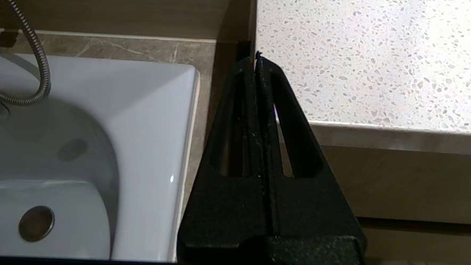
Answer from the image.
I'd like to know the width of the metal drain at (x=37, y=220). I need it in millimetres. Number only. 58
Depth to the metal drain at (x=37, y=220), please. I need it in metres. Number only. 0.550
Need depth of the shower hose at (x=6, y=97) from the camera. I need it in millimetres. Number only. 483
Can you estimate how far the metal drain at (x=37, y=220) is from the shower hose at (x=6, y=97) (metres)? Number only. 0.209
